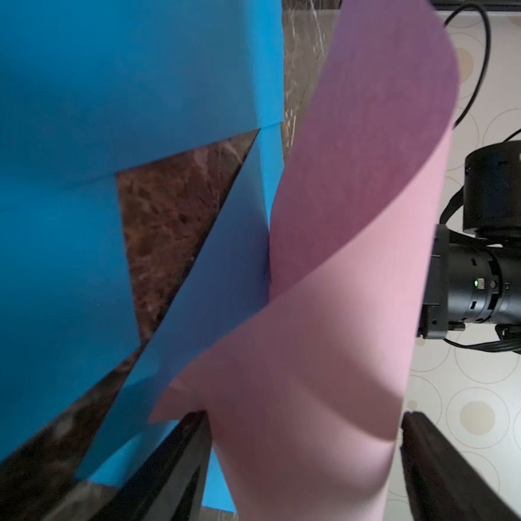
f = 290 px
### Give the distance from the end effector fingertips to the blue paper at (43, 94).
A) 0.100 metres B) 0.052 metres
A

